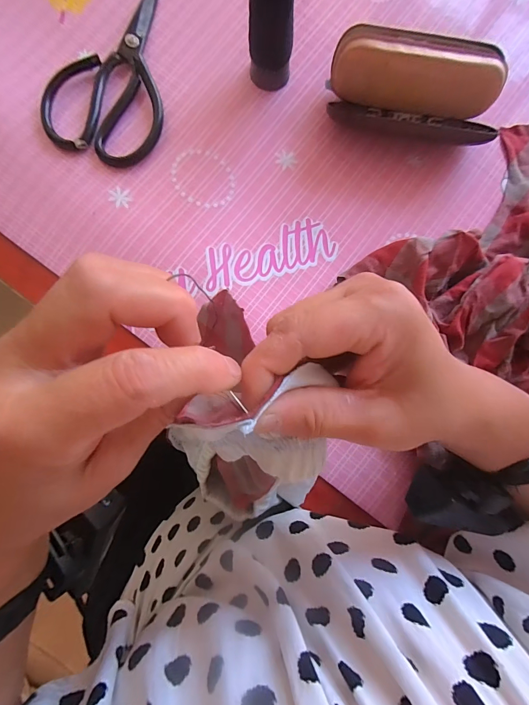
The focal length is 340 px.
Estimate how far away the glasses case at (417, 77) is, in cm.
32.6
